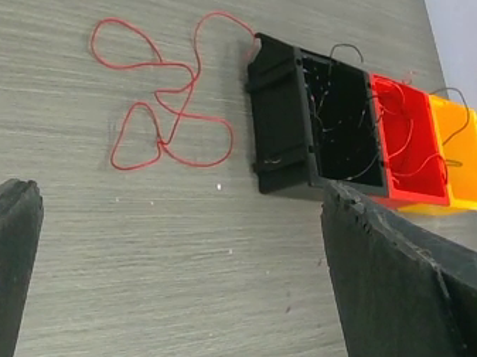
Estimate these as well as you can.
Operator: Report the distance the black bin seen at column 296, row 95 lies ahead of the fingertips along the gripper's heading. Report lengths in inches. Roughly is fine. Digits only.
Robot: 11
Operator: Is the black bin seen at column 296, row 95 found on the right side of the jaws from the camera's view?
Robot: yep
